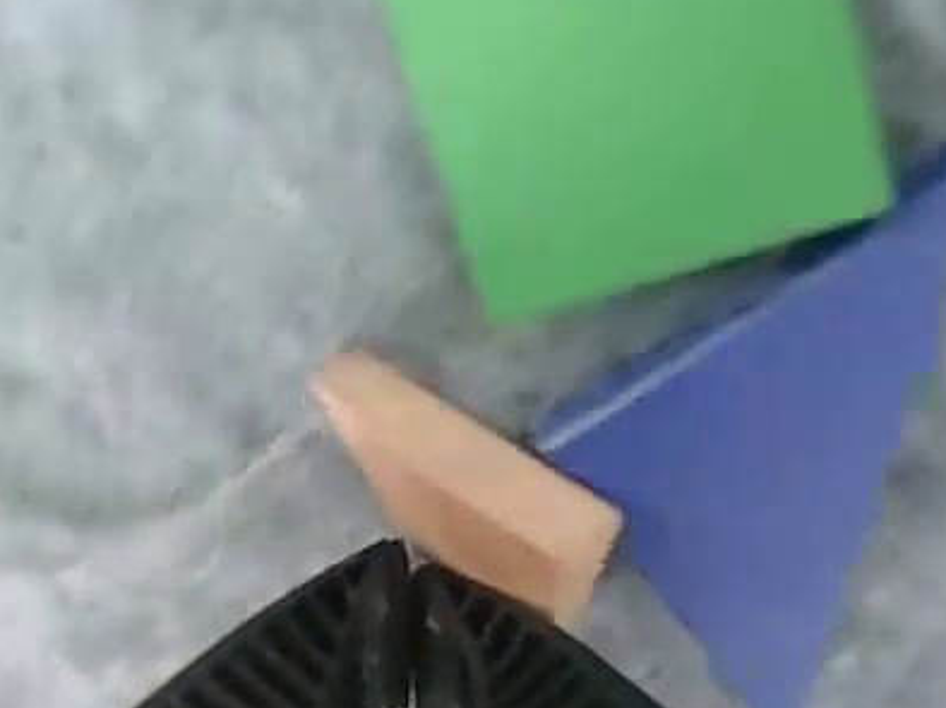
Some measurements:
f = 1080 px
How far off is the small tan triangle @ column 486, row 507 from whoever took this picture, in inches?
4.4 in.

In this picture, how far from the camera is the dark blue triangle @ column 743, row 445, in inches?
4.3 in.

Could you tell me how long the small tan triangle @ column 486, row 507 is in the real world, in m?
0.035 m.

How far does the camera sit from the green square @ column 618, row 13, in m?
0.089 m.

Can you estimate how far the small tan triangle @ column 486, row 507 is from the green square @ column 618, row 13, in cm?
5.0 cm.

